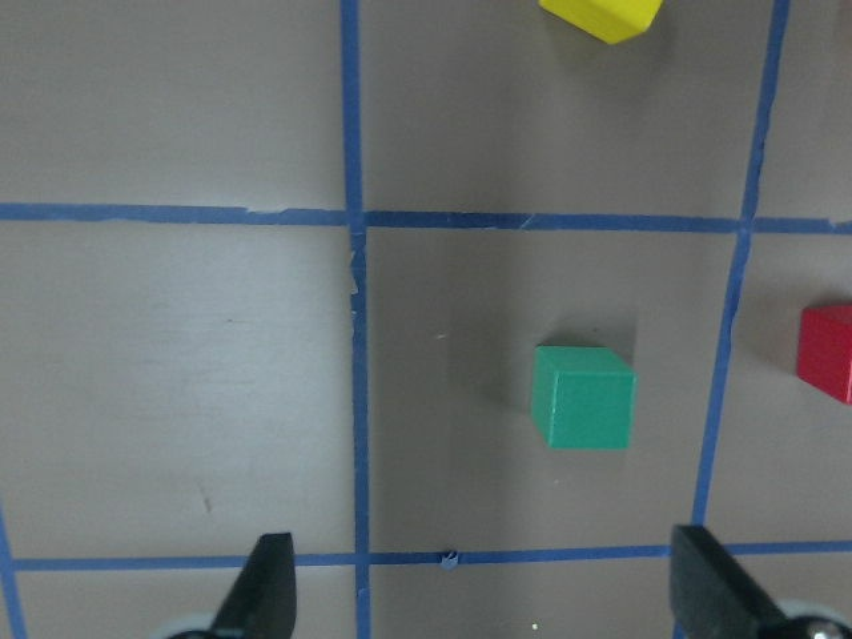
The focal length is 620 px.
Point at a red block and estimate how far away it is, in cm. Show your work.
Pixel: (827, 325)
Edge pixels: (824, 306), (824, 392)
Size in the image = 392 - 306 = 86 px
Actual size ≈ 5.5 cm
Depth = focal length × actual size / size in the image = 620 × 5.5 / 86 = 39.7 cm
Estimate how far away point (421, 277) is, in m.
0.38
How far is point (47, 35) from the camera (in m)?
0.33
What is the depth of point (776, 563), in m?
0.46
